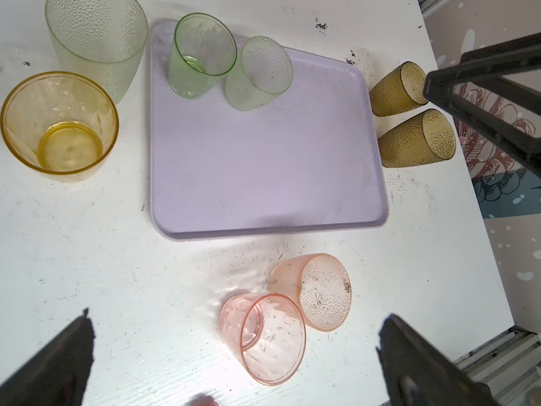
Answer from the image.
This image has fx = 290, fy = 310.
How far must I push the gripper forward so the fingertips line up with the small frosted tumbler at pixel [261, 322]? (in millimetres)
=> 171 mm.
How far from the camera would you say the tray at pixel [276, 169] is? (in millimetres)
=> 421 mm.
I need to line up with the small frosted tumbler at pixel [261, 322]. How far sideways? (in millimetres)
=> Right by 34 mm.
lateral offset of the tray from the gripper fingers? (in millimetres)
=> Right by 63 mm.
